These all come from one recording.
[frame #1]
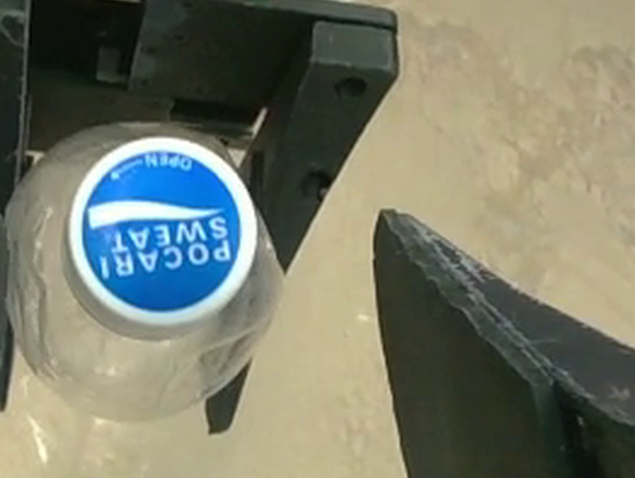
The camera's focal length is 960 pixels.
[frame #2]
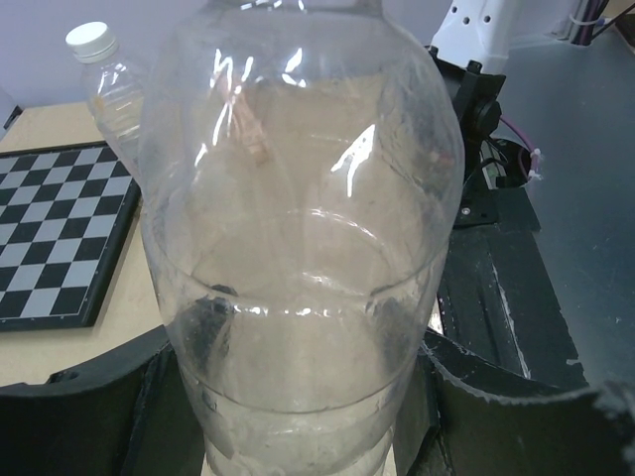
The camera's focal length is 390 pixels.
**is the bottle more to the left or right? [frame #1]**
left

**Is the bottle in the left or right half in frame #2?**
left

